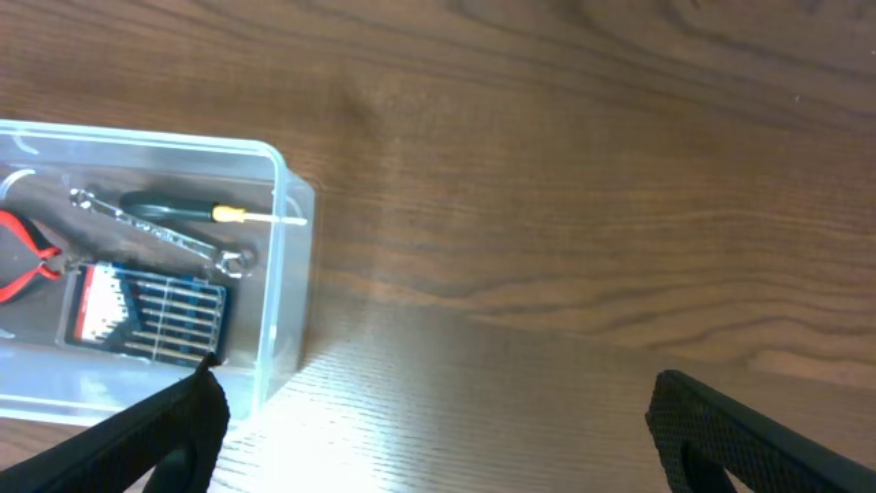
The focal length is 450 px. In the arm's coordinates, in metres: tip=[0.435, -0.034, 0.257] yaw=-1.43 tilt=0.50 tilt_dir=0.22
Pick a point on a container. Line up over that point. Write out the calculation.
Container: at (71, 385)
Where the gripper would land: (449, 311)
Offset right in the image ~ -0.308 m
Offset up in the image ~ -0.061 m
Image right, in the arm's axes = (cos(yaw), sin(yaw)) = (cos(-1.43), sin(-1.43)) = (0.140, -0.990)
Image up, in the arm's axes = (-sin(yaw), cos(yaw)) = (0.990, 0.140)
Move = offset right * image right + offset up * image up = -0.308 * (0.140, -0.990) + (-0.061) * (0.990, 0.140) = (-0.104, 0.296) m
Goal = tip + move = (0.435, -0.034) + (-0.104, 0.296) = (0.331, 0.262) m
Length of the move = sqrt((-0.104)**2 + 0.296**2) = 0.314 m
Lined up before the move (within 0.02 m)? 0.314 >= 0.02, so no
